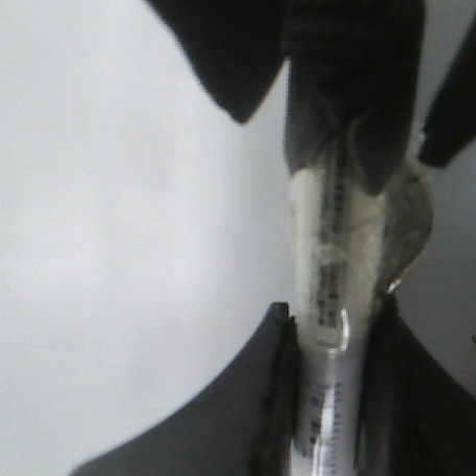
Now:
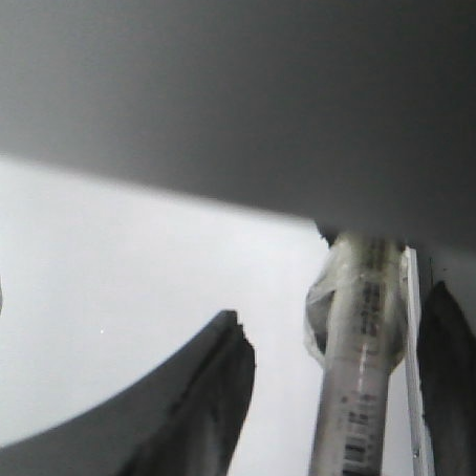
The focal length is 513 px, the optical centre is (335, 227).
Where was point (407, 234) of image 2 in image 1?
moved
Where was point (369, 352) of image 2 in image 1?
moved
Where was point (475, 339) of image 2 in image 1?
on the gripper
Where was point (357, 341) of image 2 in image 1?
moved
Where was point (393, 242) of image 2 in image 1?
moved
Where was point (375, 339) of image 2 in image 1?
moved
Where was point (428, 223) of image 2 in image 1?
moved
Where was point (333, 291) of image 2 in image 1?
moved
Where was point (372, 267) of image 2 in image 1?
moved
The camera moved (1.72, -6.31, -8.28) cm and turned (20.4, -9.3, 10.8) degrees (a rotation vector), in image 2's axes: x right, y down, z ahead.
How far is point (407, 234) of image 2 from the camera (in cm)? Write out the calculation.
In image 1: it moved, so can't triangulate
Estimated depth ~ 11.1 cm
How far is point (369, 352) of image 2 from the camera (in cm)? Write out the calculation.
In image 1: it moved, so can't triangulate
Estimated depth ~ 11.6 cm
